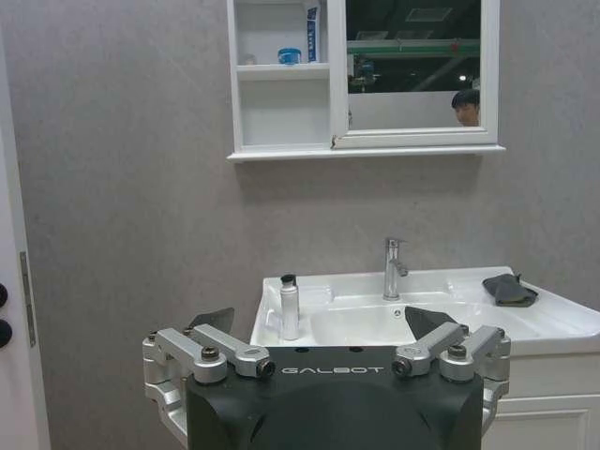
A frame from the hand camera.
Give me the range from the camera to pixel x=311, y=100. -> Somewhere near 1002 mm.
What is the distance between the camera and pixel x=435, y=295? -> I'd say 1047 mm.
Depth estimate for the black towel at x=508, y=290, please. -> Somewhere near 910 mm.
